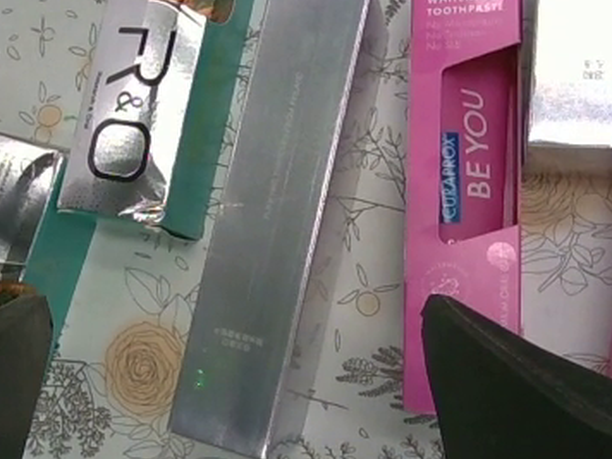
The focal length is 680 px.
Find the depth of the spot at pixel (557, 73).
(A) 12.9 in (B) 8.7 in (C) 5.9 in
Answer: B
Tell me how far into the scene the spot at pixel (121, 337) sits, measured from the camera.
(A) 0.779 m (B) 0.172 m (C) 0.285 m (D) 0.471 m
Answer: C
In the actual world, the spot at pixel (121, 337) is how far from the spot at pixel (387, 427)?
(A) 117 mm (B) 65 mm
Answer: A
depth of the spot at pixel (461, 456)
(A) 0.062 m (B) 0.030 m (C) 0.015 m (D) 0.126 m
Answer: D
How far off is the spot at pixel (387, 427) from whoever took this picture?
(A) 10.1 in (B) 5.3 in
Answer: A
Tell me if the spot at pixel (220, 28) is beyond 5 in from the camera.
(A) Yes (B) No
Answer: A
